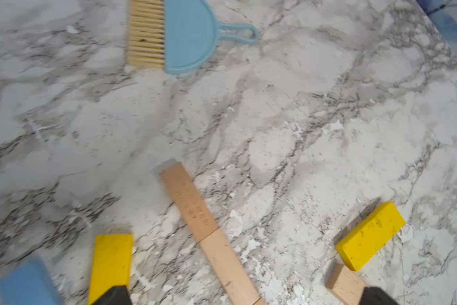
Based on the photo, the length of the yellow block @ (380, 226) is estimated at 3.6 inches.
The depth of the long tan block @ (243, 294) is 9.4 inches.
The yellow block @ (380, 226) has a depth from the camera of 11.4 inches.
